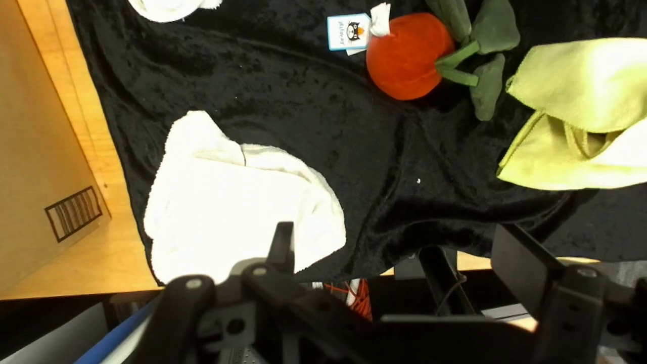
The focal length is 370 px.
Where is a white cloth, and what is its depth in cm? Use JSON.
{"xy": [232, 187], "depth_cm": 37.4}
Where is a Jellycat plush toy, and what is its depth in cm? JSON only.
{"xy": [412, 57], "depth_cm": 32.3}
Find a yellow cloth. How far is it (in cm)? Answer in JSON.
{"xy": [578, 148], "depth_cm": 35.4}
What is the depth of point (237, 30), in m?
0.39
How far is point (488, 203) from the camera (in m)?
0.43
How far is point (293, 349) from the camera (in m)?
0.10
